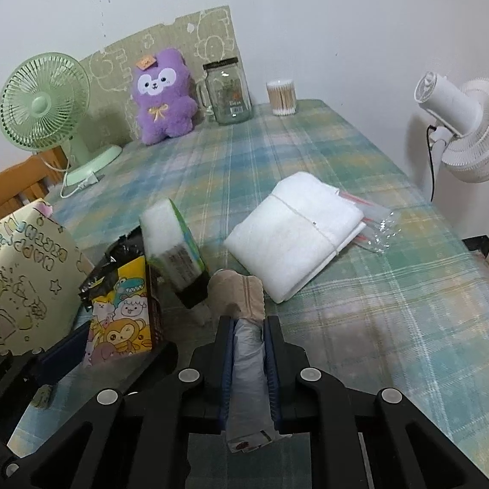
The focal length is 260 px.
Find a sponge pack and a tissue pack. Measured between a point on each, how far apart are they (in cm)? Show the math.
Sponge pack: pixel (174, 242), depth ~ 12.9 cm
Tissue pack: pixel (120, 318), depth ~ 13.4 cm
Offset in the image plane ~ 5.5 cm
Depth offset = 13.4 - 12.9 = 0.5 cm
Total distance = sqrt(offset in the image plane**2 + depth offset**2) = sqrt(5.5**2 + 0.5**2) = 5.5 cm
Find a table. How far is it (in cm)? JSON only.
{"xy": [399, 306], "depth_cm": 15.0}
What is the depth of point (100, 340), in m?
0.126
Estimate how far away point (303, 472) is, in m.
0.096
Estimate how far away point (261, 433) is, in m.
0.093
